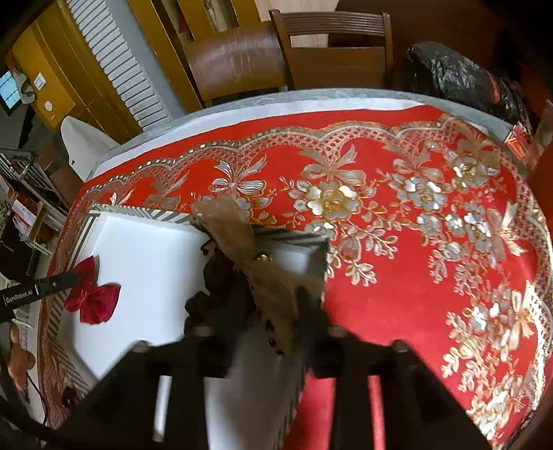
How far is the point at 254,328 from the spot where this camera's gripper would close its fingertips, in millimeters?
46

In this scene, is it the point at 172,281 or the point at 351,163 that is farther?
the point at 351,163

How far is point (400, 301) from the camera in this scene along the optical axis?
0.141m

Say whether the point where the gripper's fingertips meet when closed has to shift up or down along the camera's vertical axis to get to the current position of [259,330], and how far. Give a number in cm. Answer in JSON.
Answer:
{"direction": "down", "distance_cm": 3.6}

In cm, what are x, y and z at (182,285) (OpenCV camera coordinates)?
(-8.0, 4.6, 18.6)

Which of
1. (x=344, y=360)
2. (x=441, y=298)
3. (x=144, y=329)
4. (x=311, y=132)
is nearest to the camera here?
(x=344, y=360)

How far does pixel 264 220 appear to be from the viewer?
0.203 m

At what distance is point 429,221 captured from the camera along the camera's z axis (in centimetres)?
16.3

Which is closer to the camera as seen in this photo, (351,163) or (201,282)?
(201,282)

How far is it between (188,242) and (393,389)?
204 millimetres

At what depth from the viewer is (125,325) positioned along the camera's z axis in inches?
6.99

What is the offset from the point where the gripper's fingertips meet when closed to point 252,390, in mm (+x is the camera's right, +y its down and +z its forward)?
(-13, 82, 3)

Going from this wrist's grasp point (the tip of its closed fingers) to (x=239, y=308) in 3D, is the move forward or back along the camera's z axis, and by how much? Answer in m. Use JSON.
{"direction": "back", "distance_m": 0.035}

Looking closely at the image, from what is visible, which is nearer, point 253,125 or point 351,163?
point 351,163

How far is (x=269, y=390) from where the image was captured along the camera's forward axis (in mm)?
130

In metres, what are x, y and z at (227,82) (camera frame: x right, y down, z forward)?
(-0.148, -0.574, 0.630)

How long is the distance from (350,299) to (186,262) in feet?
0.500

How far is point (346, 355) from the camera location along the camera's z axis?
0.063 m

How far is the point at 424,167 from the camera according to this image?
19.2 cm

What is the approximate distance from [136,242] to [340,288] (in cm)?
23.2

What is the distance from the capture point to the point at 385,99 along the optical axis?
0.263 metres

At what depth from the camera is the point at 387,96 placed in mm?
271

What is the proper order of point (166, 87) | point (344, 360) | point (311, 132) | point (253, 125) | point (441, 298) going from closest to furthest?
point (344, 360) < point (441, 298) < point (311, 132) < point (253, 125) < point (166, 87)

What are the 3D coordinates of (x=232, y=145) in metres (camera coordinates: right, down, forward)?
(-0.048, -0.126, 0.272)

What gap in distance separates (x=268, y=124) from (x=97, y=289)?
32.9cm

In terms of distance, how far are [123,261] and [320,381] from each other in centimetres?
24.7

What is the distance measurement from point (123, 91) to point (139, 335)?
104.0cm
